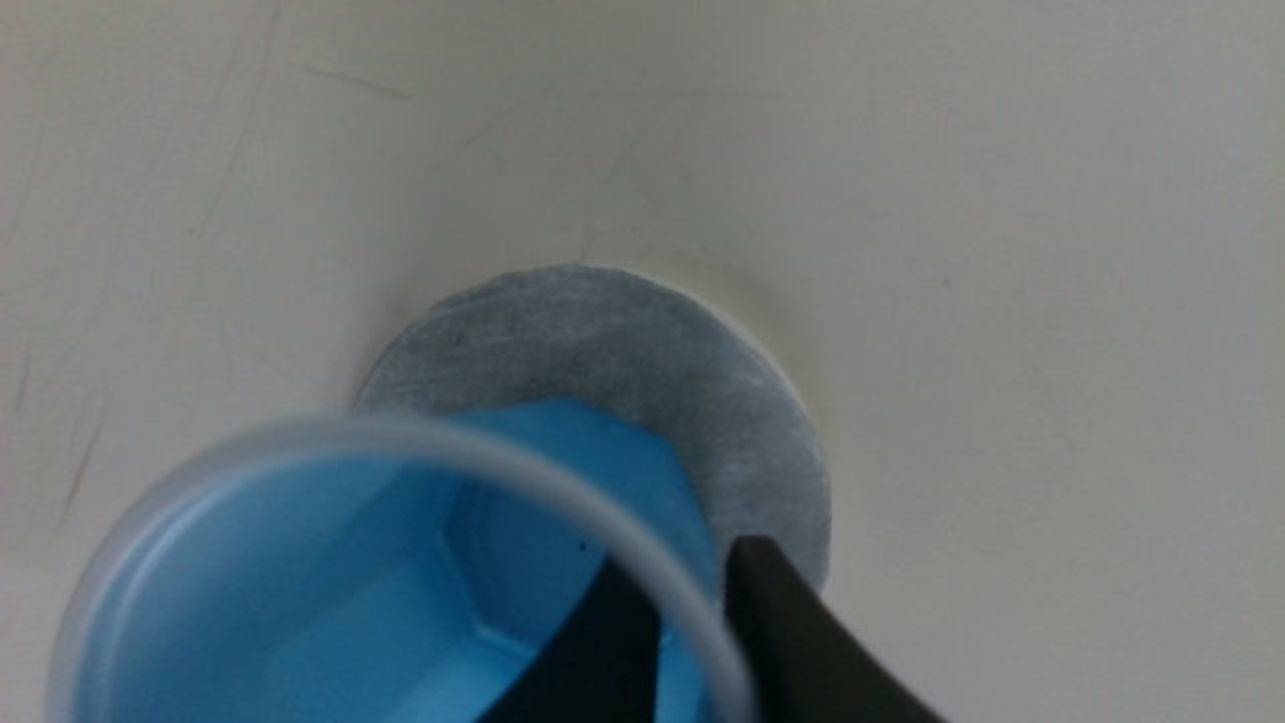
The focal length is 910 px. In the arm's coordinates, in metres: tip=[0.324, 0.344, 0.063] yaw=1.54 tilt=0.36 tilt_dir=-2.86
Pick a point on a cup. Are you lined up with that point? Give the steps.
Cup: pixel (344, 583)
Where the gripper would land: (692, 582)
Error right in the picture ≈ -0.059 m
Error up in the picture ≈ -0.005 m
Picture right, in the arm's axes = (cos(yaw), sin(yaw)) = (cos(1.54), sin(1.54)) = (0.031, 1.000)
Picture up, in the arm's axes = (-sin(yaw), cos(yaw)) = (-1.000, 0.031)
Move = error right × picture right + error up × picture up = -0.059 × (0.031, 1.000) + (-0.005) × (-1.000, 0.031) = (0.003, -0.059) m
Goal = tip + move = (0.324, 0.344) + (0.003, -0.059) = (0.327, 0.285) m
Distance to move = √(0.003² + (-0.059)²) = 0.059 m
Lined up (within 0.02 m)? 0.059 ≥ 0.02, so no
